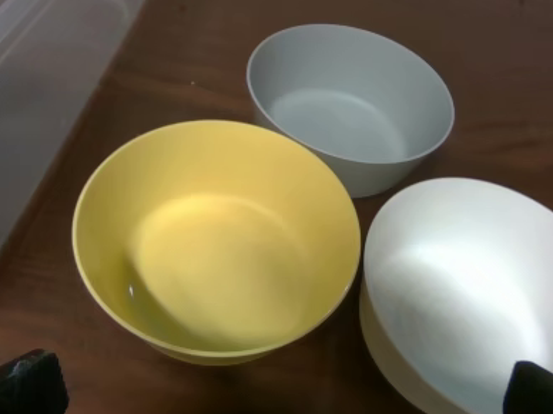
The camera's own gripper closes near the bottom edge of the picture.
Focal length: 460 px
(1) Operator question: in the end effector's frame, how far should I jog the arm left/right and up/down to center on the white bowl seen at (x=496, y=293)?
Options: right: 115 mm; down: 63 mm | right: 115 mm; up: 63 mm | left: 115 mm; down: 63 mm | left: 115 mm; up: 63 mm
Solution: right: 115 mm; down: 63 mm
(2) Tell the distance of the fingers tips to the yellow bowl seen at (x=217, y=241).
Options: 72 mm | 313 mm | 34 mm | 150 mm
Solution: 150 mm
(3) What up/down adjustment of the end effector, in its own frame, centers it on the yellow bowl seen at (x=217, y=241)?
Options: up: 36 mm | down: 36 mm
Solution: down: 36 mm
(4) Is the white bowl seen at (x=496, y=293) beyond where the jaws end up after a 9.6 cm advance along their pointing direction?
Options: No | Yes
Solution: Yes
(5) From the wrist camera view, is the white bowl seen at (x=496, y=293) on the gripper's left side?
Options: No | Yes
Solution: No
